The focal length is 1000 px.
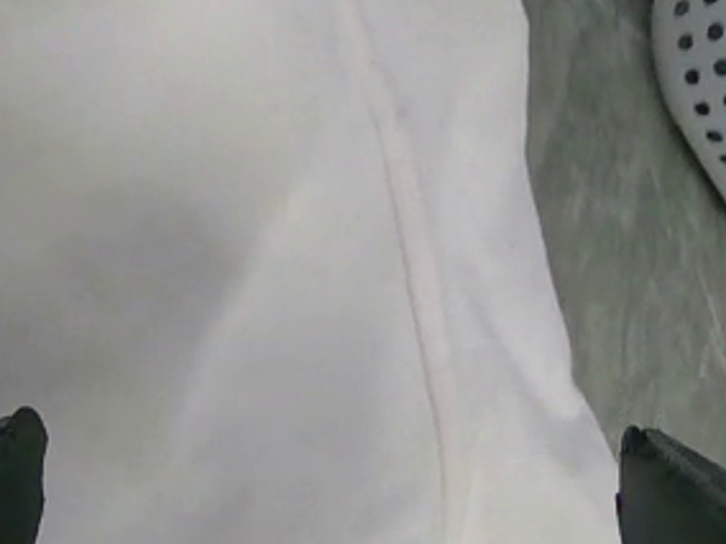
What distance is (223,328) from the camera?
0.214 metres

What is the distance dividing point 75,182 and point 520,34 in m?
0.155

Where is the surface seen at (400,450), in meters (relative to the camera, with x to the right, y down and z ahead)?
(0.009, 0.045, 0.248)

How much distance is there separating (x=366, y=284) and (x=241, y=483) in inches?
2.34

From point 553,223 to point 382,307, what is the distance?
0.258ft

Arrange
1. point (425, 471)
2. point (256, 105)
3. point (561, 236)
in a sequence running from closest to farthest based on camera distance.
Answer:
point (256, 105), point (425, 471), point (561, 236)

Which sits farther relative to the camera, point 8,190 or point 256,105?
point 256,105

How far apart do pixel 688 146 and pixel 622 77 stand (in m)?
0.047

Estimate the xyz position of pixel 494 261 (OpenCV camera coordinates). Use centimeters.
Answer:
(3.7, -0.3, 28.0)

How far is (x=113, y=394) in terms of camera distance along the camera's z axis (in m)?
0.194

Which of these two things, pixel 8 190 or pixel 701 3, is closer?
pixel 8 190

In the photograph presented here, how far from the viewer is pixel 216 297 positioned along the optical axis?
0.213 metres

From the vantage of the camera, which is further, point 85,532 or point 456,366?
point 456,366

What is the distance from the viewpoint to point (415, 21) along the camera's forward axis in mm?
266

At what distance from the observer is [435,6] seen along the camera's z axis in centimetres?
27.3

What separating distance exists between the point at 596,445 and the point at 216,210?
0.148 metres

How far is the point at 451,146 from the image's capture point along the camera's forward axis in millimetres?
272

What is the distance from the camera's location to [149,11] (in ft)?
0.685

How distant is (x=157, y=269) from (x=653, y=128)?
209 mm

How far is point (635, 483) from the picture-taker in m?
0.139

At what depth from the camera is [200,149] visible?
21.5 centimetres

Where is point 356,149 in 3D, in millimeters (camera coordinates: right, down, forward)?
(-2, -30, 247)

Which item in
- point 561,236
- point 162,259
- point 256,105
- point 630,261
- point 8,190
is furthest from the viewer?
point 630,261
